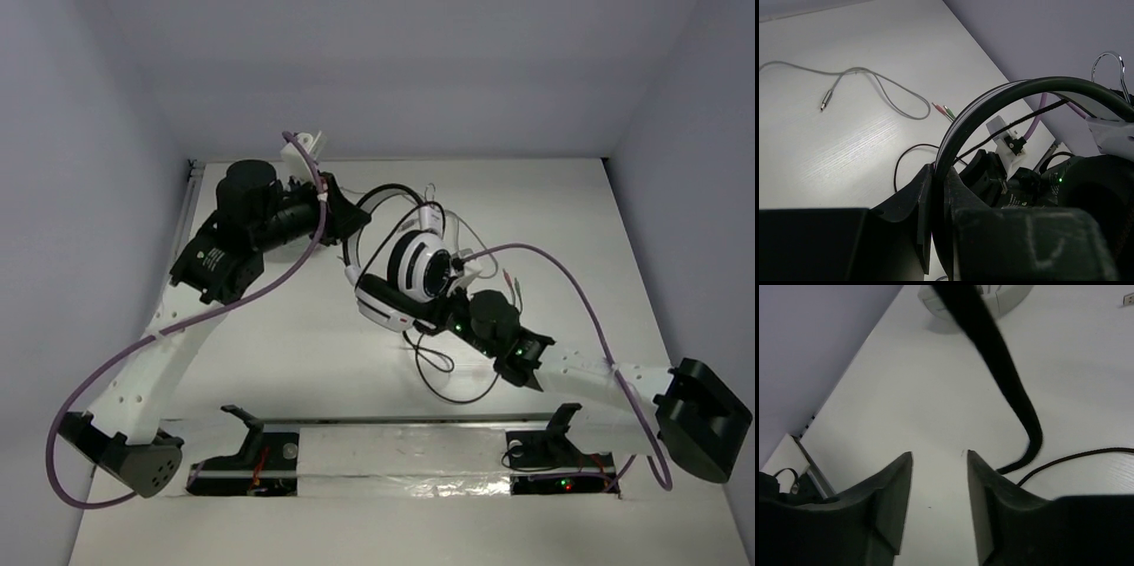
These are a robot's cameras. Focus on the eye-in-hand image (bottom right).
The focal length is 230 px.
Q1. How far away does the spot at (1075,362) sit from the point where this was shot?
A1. In camera coordinates, the spot at (1075,362) has a depth of 29.3 cm.

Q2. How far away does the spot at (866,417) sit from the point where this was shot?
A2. In camera coordinates, the spot at (866,417) has a depth of 47.3 cm.

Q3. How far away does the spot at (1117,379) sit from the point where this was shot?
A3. In camera coordinates, the spot at (1117,379) has a depth of 26.0 cm.

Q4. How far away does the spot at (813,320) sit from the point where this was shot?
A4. In camera coordinates, the spot at (813,320) has a depth of 56.3 cm.

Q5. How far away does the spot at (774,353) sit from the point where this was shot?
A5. In camera coordinates, the spot at (774,353) has a depth of 53.7 cm.

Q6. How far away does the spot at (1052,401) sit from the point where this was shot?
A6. In camera coordinates, the spot at (1052,401) has a depth of 28.9 cm.

